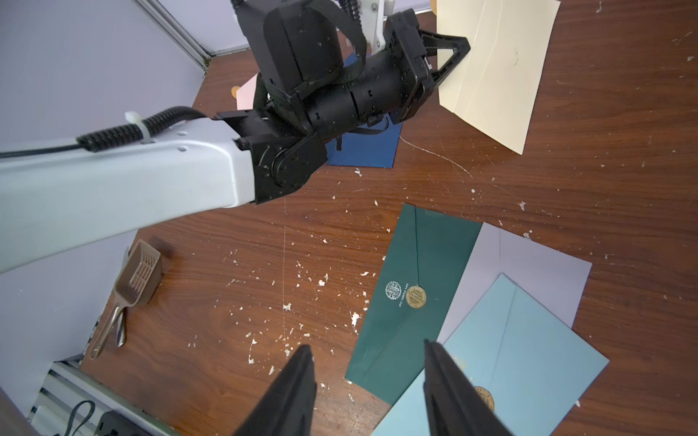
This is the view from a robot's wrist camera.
### Take the dark green envelope @ [410, 286] as the reference point: in the frame, is the light blue envelope @ [510, 358] up or down from it?
down

### is the lavender envelope @ [529, 271] left or right of the dark green envelope @ [410, 286] in this picture?
right

### Destination is the navy envelope @ [369, 147]. Moving the lavender envelope @ [529, 271] there: closer to the camera or farther from the camera?
farther

### In terms of distance from the camera, is the light blue envelope @ [510, 358] closer or farther than the navy envelope @ [369, 147]?
closer

